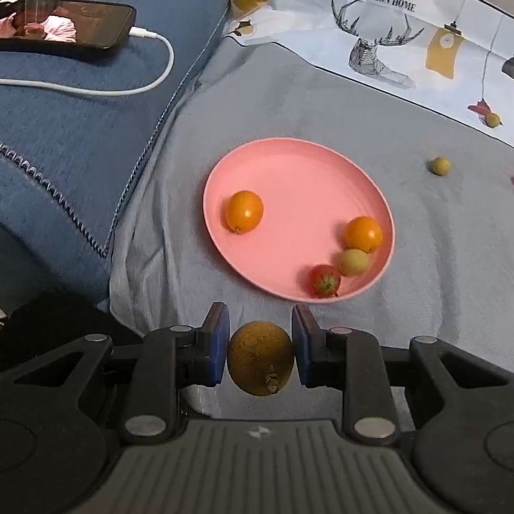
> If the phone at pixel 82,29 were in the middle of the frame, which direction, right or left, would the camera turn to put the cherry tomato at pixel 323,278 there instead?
right
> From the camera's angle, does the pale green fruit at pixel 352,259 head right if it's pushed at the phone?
no
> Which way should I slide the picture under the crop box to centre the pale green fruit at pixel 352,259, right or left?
left
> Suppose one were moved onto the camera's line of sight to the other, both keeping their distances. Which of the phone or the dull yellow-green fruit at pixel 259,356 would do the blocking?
the dull yellow-green fruit
